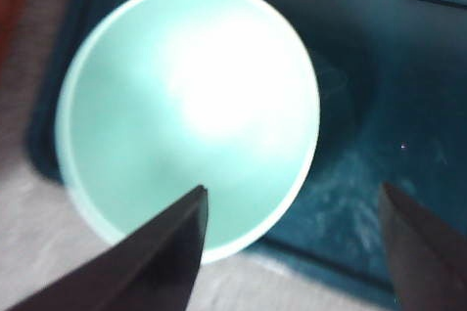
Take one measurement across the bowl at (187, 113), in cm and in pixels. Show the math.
True span ≈ 12.0 cm
Opposite edges: (61, 91), (317, 144)
Span in the image = √((317 - 61)² + (144 - 91)²) = 261 px
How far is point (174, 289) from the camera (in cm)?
9.7
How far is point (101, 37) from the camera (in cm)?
20.8
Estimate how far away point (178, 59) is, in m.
0.24
